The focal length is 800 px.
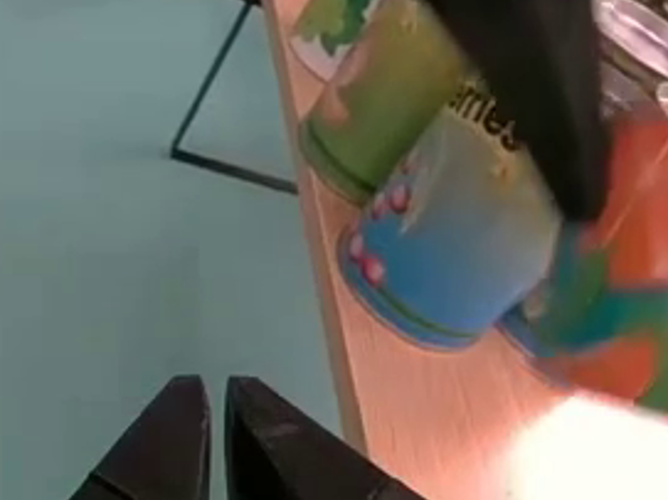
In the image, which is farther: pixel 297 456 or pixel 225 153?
pixel 225 153

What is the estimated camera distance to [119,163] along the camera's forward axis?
0.515 meters

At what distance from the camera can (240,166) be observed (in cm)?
58.1

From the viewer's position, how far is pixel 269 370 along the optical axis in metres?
0.465

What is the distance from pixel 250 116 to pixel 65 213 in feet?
0.700

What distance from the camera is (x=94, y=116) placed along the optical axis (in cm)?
53.6

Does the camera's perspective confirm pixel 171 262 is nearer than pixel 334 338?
No

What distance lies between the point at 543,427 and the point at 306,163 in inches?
5.57

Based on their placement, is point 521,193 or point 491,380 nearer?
point 521,193

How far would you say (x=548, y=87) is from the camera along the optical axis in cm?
17.6

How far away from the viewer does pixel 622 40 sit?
0.345 m

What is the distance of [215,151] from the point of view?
0.581 m

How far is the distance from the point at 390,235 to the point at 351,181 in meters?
0.056

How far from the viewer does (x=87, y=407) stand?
380mm

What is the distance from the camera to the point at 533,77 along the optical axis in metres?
0.177

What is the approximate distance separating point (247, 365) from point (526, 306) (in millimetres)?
181

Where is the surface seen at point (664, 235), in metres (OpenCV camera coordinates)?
(0.060, -0.002, 0.167)

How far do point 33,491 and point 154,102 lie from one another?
1.075 feet

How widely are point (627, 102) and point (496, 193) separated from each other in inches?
2.62

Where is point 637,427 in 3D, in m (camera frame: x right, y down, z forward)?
(0.117, 0.071, 0.351)

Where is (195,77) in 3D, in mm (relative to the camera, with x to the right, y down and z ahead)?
(-110, -136, 631)

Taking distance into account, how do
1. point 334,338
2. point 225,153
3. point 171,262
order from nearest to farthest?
point 334,338 → point 171,262 → point 225,153

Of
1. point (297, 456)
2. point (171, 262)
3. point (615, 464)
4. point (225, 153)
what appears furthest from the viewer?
point (225, 153)
